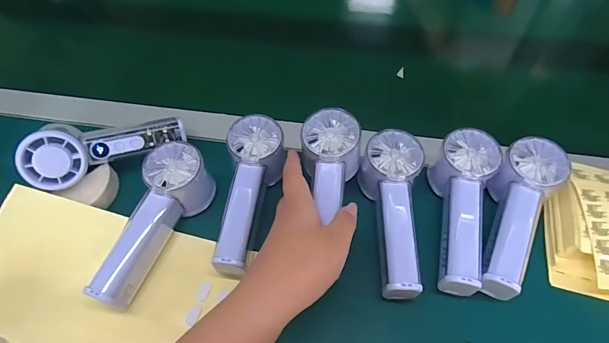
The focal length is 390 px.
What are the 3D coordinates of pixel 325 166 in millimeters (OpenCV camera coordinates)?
(19, -5, 351)

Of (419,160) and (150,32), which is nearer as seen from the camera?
(419,160)

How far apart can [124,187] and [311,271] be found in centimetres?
26.2

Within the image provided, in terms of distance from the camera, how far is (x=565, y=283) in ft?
1.151

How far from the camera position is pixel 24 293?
0.347 m

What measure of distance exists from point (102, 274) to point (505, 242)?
0.343 m

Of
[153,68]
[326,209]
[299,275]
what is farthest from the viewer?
[153,68]

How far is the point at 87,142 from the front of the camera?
0.384 m

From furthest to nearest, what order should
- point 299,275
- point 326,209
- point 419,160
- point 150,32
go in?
point 150,32
point 419,160
point 326,209
point 299,275

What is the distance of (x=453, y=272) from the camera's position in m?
0.326

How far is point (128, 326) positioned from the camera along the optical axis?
377 mm

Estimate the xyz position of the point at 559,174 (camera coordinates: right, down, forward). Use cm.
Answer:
(23.9, 0.3, 36.2)

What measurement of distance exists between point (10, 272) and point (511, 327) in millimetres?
456

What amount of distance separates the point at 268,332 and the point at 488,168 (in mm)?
252

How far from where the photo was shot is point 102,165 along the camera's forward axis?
1.313 feet

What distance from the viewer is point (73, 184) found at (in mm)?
379

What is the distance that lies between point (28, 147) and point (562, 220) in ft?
1.660

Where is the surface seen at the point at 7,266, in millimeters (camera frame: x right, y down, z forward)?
(-268, 85, 348)

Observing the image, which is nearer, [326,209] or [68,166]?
[326,209]

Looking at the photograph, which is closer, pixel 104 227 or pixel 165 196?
pixel 165 196

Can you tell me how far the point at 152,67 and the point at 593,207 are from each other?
131.5cm

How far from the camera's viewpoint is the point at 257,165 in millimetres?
376

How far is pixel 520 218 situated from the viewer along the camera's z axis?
345mm
